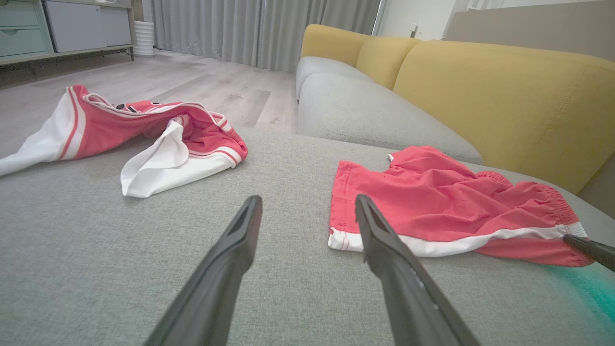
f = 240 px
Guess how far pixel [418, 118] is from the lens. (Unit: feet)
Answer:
2.8
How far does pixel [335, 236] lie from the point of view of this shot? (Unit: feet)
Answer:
0.8
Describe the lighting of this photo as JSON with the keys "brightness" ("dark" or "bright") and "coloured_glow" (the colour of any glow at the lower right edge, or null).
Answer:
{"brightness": "bright", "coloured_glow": "green"}
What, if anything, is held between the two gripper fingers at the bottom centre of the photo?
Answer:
Nothing is held between those two fingers.
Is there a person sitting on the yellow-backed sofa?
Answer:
No, nobody is sitting on the sofa.
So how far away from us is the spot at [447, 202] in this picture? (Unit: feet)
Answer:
0.9
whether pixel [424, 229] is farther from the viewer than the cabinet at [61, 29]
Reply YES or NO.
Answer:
NO
